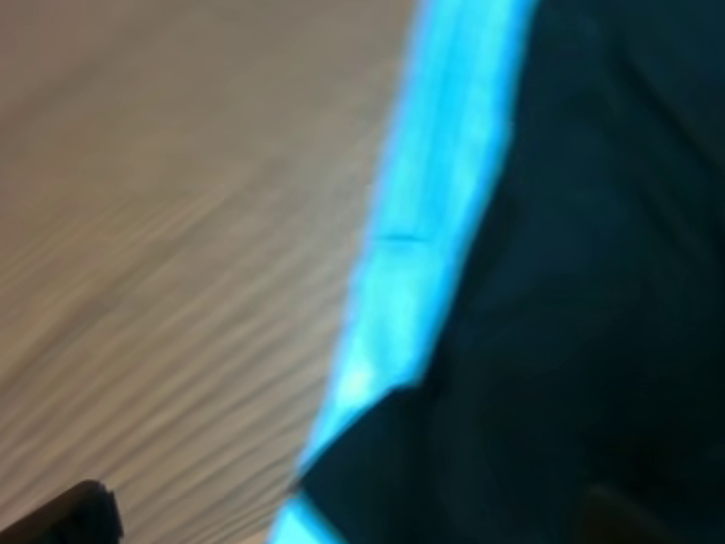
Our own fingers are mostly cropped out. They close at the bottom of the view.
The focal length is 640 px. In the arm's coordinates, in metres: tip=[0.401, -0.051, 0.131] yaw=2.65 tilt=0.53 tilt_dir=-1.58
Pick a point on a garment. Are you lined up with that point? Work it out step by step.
Garment: at (706, 352)
Where the gripper would land: (445, 399)
Offset right in the picture ≈ 0.081 m
Offset up in the picture ≈ 0.018 m
Picture right, in the arm's axes = (cos(yaw), sin(yaw)) = (cos(2.65), sin(2.65)) = (-0.882, 0.472)
Picture up, in the arm's axes = (-sin(yaw), cos(yaw)) = (-0.472, -0.882)
Move = offset right × picture right + offset up × picture up = 0.081 × (-0.882, 0.472) + 0.018 × (-0.472, -0.882) = (-0.080, 0.022) m
New position = tip + move = (0.401, -0.051) + (-0.080, 0.022) = (0.321, -0.029) m
Distance to move = √((-0.080)² + 0.022²) = 0.083 m
Lined up (within 0.02 m)? 0.083 ≥ 0.02, so no
